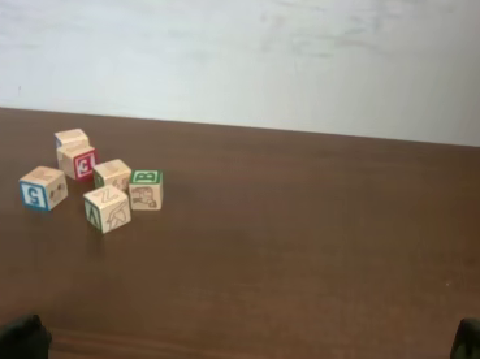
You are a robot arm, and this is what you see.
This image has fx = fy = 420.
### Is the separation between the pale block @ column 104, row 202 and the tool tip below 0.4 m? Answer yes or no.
yes

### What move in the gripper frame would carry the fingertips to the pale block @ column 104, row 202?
left: 0.131 m; down: 0.103 m; forward: 0.267 m

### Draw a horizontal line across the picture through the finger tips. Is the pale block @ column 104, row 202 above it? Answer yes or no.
yes

